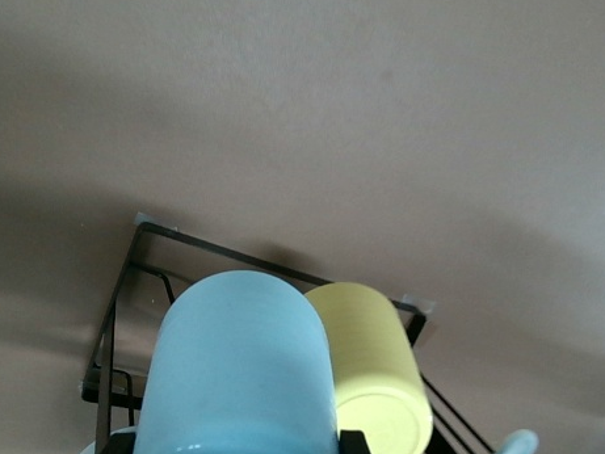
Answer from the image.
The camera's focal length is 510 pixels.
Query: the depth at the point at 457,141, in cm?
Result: 37
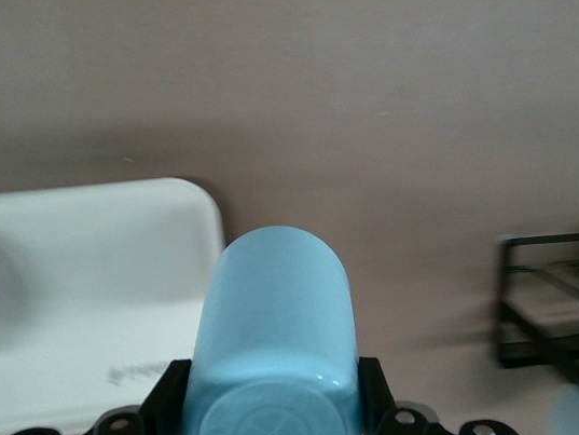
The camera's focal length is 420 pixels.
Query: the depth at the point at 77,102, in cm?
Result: 31
